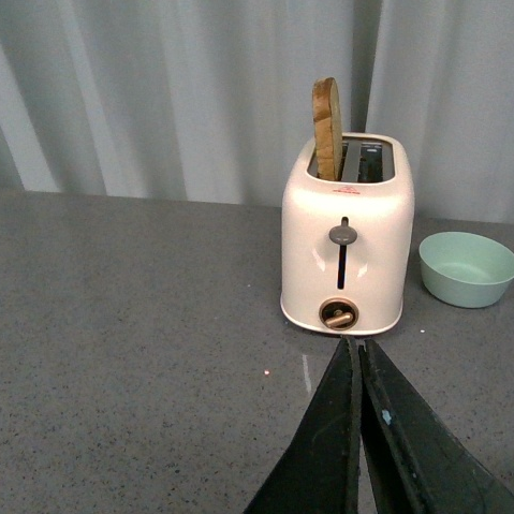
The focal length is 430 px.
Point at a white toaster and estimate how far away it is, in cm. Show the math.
Position in the image: (346, 226)
Endpoints: (282, 233), (410, 234)
Size in pixels = sqrt((410 - 282)^2 + (234 - 233)^2) = 128 px
Real size ≈ 11.9 cm
Depth = focal length * real size / size in pixels = 430 * 11.9 / 128 = 40.0 cm
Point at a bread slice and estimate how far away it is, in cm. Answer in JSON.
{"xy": [324, 92], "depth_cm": 40.7}
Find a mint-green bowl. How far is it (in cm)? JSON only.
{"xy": [470, 269], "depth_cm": 57.3}
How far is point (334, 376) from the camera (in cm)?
8.2
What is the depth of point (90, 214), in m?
0.709
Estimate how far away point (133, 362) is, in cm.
42.2
